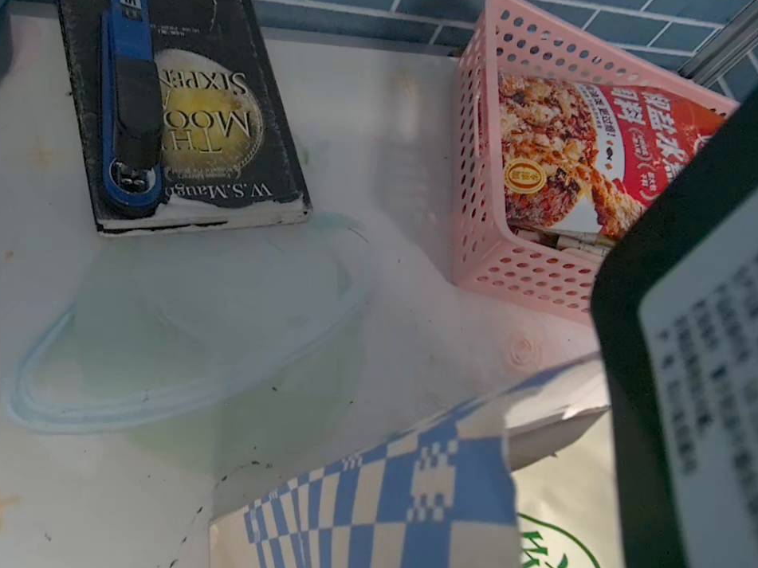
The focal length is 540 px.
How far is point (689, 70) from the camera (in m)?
0.730
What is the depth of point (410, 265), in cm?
43.6
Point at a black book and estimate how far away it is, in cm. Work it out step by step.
Location: (227, 143)
Edge pixels: (75, 106), (271, 71)
Size in the image = sqrt((271 - 75)^2 + (106 - 71)^2) = 199 px
Real size ≈ 14.7 cm
Depth = focal length * real size / size in the image = 540 * 14.7 / 199 = 39.9 cm
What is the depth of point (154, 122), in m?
0.317
